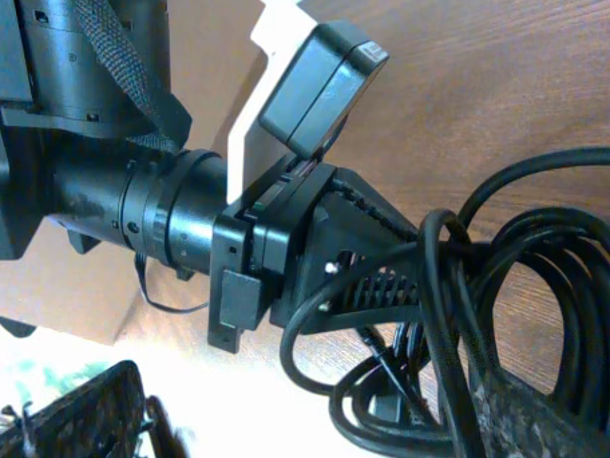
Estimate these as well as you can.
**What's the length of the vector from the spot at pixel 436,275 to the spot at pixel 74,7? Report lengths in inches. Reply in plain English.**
The segment joining the spot at pixel 436,275 and the spot at pixel 74,7 has a length of 6.1 in.

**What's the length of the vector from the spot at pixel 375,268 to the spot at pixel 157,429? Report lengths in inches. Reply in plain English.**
The segment joining the spot at pixel 375,268 and the spot at pixel 157,429 has a length of 19.9 in.

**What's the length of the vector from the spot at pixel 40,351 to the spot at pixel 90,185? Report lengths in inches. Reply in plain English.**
The segment joining the spot at pixel 40,351 and the spot at pixel 90,185 has a length of 102.4 in.

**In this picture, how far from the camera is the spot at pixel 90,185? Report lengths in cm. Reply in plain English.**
The camera is separated from the spot at pixel 90,185 by 19.8 cm.

